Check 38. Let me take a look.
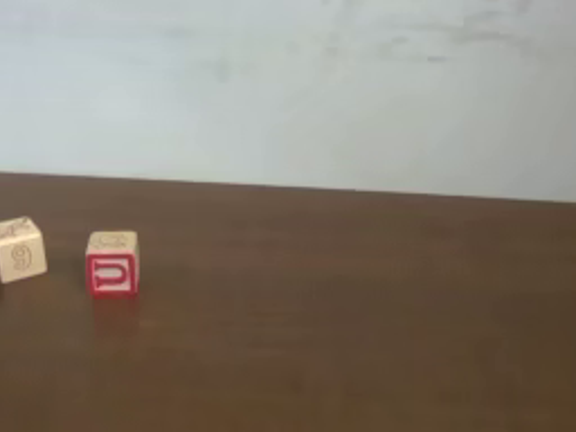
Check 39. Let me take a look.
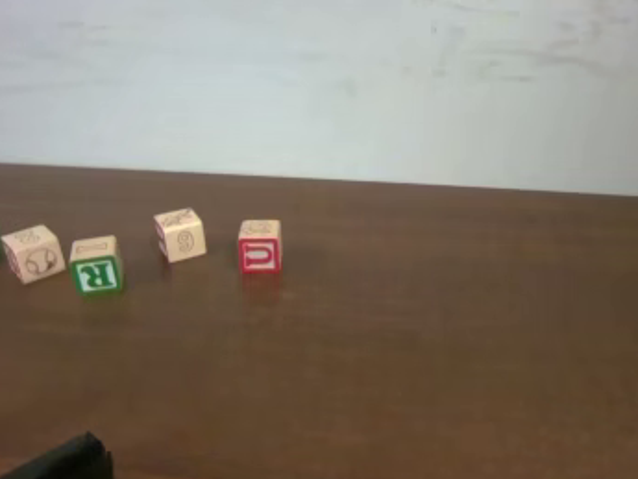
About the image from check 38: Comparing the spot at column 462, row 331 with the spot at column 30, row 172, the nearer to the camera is the spot at column 462, row 331.
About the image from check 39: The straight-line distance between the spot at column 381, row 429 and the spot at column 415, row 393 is 1.4 inches.
